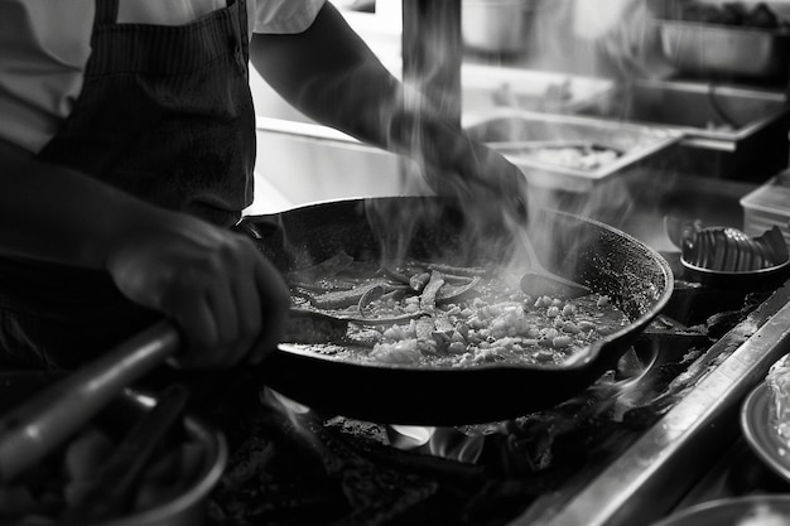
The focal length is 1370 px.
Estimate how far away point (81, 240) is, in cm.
91.2
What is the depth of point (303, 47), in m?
1.365
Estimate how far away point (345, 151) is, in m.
1.981
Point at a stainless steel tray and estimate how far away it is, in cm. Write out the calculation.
Location: (573, 131)
Opposite edges: (470, 134), (677, 141)
Apparent size = √((677 - 470)² + (141 - 134)²) = 207 px
Physical size ≈ 30.2 cm
Distance from the camera = focal length × physical size / apparent size = 1370 × 30.2 / 207 = 199.9 cm
